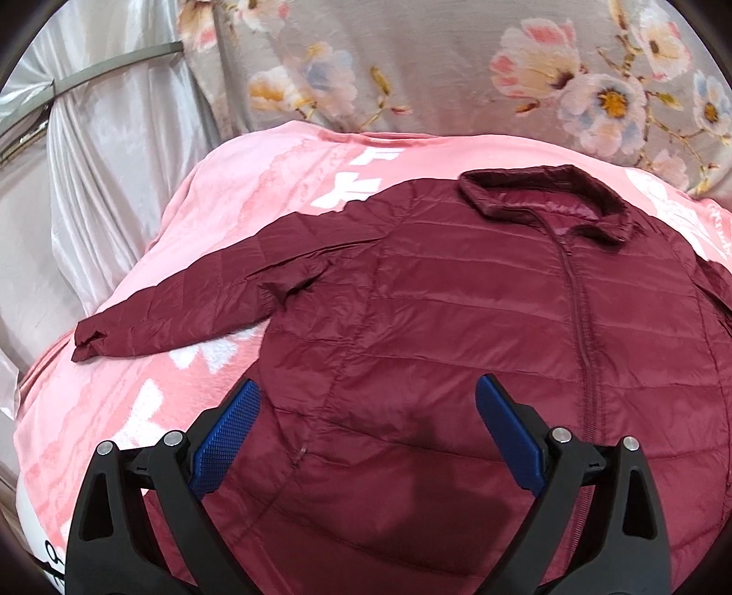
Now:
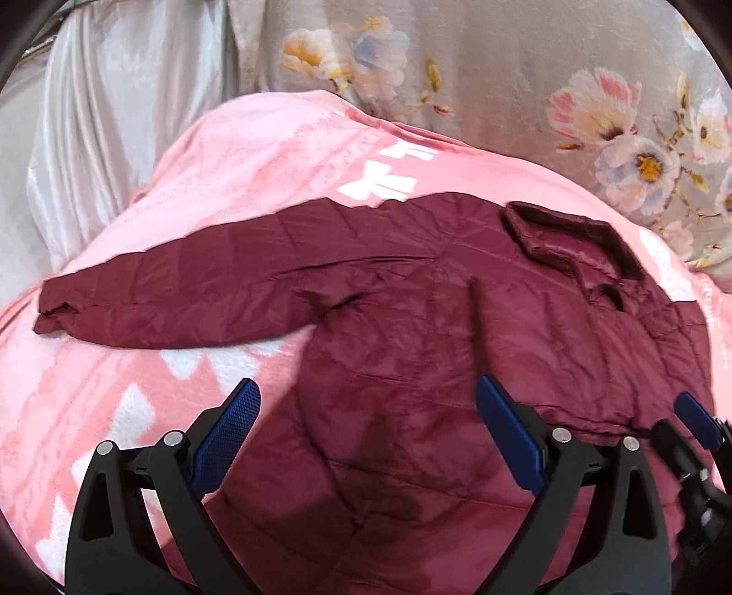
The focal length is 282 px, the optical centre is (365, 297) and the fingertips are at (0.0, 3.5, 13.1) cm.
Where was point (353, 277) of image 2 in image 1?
[307, 266]
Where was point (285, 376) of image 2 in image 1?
[255, 352]
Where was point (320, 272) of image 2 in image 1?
[280, 267]
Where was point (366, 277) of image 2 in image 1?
[318, 265]
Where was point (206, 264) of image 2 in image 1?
[202, 282]
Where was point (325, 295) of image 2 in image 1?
[281, 284]
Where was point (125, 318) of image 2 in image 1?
[142, 331]
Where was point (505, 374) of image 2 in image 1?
[444, 325]
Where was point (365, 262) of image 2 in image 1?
[318, 253]
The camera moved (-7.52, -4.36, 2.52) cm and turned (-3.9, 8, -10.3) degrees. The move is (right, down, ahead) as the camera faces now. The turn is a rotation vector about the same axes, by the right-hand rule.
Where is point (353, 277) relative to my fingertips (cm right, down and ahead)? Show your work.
Same point in image 1: (307, 266)
Lens distortion: small
Corrected for the turn = (307, 266) rotated by (3.9, -8, 10.3) degrees = (272, 231)
Shift in x = 272 − 353 = -81 px
Pixels from centre = 272 − 365 = -93 px
Depth = (focal length × move right − pixels from centre × move ahead) / shift = (282 × (-7.52) − (-93) × 2.52) / (-81) = (-2120.64 − (-234.36)) / (-81) = -1886.28 / (-81) = 23.3 cm
Right of the camera = (x − centre x) × depth / focal length = (353 − 365) × 23.3 / 282 = -1.0 cm
Down from the camera = (y − centre y) × depth / focal length = (277 − 297) × 23.3 / 282 = -1.7 cm
From the fingertips = (right, down, depth) − fingertips = (-1.0, -1.7, 23.3) − (0.0, 3.5, 13.1) = (-1.0, -5.2, 10.2) cm
Between the fingers? no
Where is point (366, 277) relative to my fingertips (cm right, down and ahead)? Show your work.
Same point in image 1: (318, 265)
Lens distortion: small
Corrected for the turn = (318, 265) rotated by (3.9, -8, 10.3) degrees = (284, 232)
Shift in x = 284 − 366 = -82 px
Pixels from centre = 284 − 365 = -81 px
Depth = (focal length × move right − pixels from centre × move ahead) / shift = (282 × (-7.52) − (-81) × 2.52) / (-82) = (-2120.64 − (-204.12)) / (-82) = -1916.52 / (-82) = 23.4 cm
Right of the camera = (x − centre x) × depth / focal length = (366 − 365) × 23.4 / 282 = 0.1 cm
Down from the camera = (y − centre y) × depth / focal length = (277 − 297) × 23.4 / 282 = -1.7 cm
From the fingertips = (right, down, depth) − fingertips = (0.1, -1.7, 23.4) − (0.0, 3.5, 13.1) = (0.1, -5.2, 10.3) cm
Between the fingers? no
